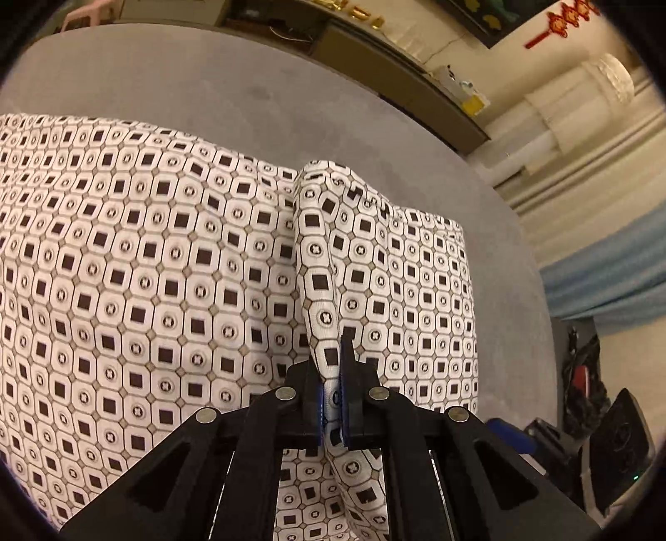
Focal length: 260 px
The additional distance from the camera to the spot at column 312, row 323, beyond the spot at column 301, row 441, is 5.0 centimetres.
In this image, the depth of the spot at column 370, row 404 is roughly 7.8 centimetres.
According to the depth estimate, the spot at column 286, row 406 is 7.6 centimetres from the camera.
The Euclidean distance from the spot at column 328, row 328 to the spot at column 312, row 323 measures 0.8 centimetres.
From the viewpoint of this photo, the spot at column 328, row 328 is 11.7 centimetres away.
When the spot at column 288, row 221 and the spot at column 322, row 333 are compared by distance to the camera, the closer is the spot at column 322, row 333.
